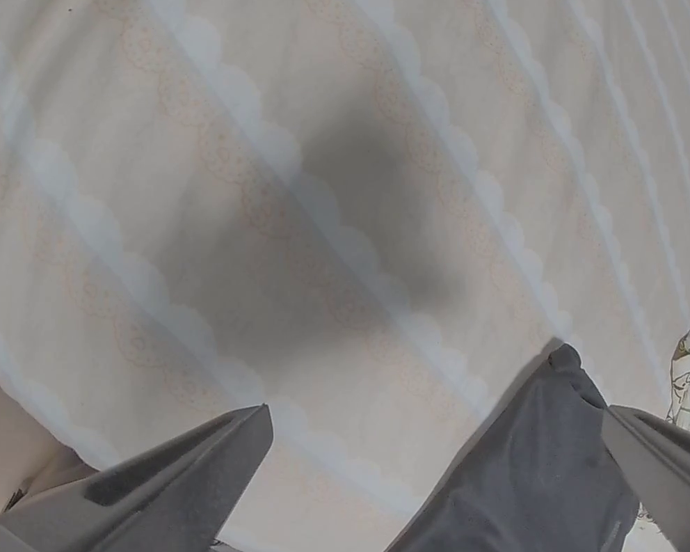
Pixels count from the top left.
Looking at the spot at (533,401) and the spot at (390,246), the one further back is the spot at (533,401).
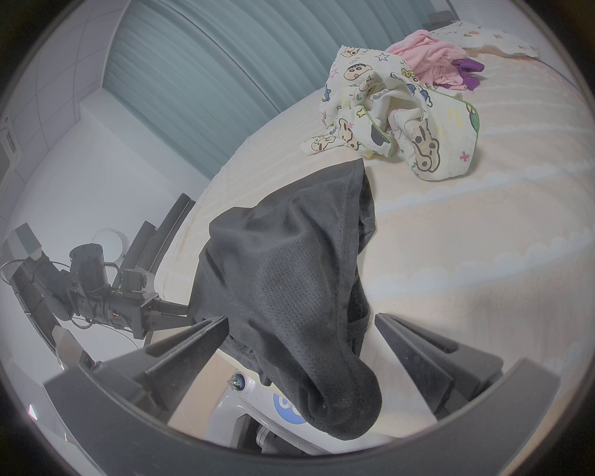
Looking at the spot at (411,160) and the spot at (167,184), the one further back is the spot at (167,184).
